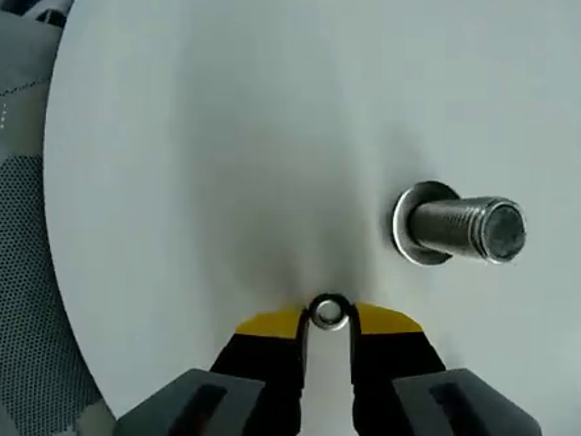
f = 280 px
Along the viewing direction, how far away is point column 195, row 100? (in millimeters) 127 mm.
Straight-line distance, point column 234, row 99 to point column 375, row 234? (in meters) 0.094 m.
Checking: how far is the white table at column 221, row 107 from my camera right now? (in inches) 5.0 in.
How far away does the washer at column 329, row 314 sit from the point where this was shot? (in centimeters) 12.5 cm.
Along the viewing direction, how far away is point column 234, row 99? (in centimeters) 12.6 cm.
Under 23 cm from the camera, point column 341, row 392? Yes.
